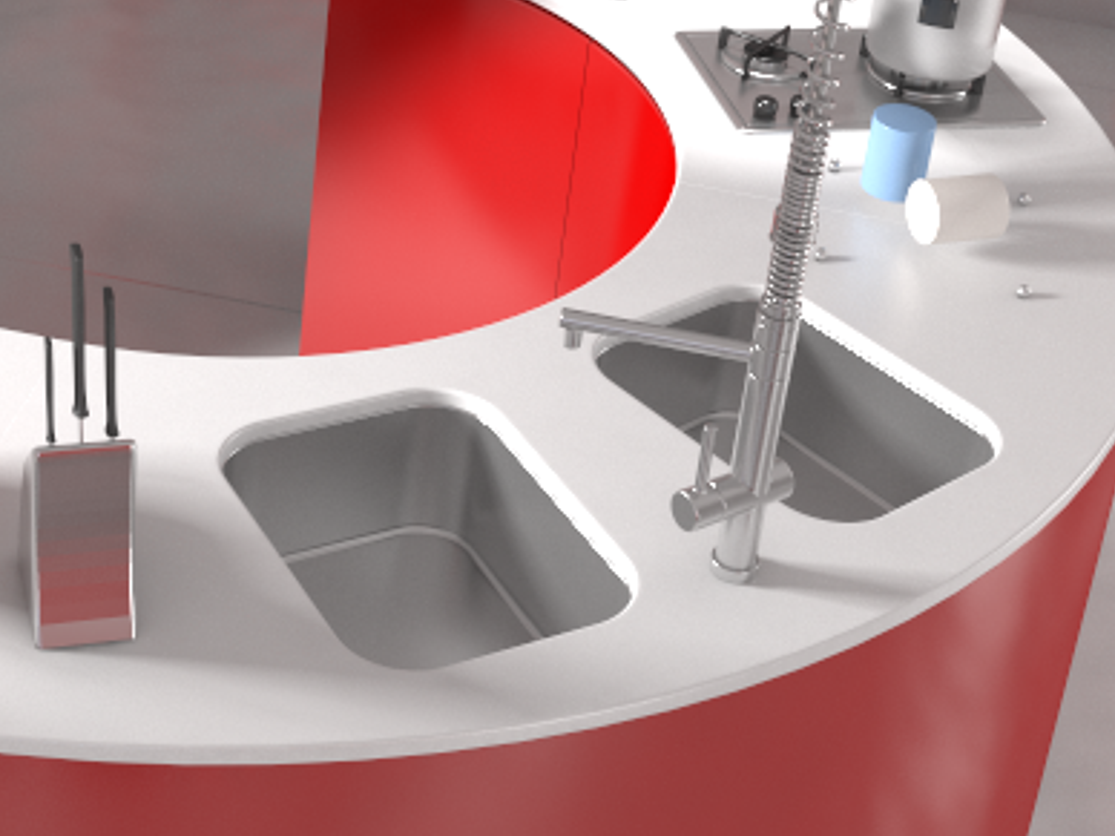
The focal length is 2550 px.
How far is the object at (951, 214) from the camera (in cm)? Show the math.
Endpoints: (904, 213), (1011, 204)
Physical size ≈ 13.2 cm
Size in the image = sqrt((1011 - 904)^2 + (213 - 204)^2) = 107 px
Distance = focal length * physical size / size in the image = 2550 * 13.2 / 107 = 314.6 cm
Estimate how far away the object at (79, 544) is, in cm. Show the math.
Endpoints: (76, 444), (77, 646)
Physical size ≈ 18.3 cm
Size in the image = sqrt((77 - 76)^2 + (646 - 444)^2) = 202 px
Distance = focal length * physical size / size in the image = 2550 * 18.3 / 202 = 231.0 cm
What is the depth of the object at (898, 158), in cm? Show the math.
Endpoints: (907, 103), (888, 201)
Physical size ≈ 12.6 cm
Size in the image = sqrt((907 - 888)^2 + (201 - 103)^2) = 100 px
Distance = focal length * physical size / size in the image = 2550 * 12.6 / 100 = 321.3 cm
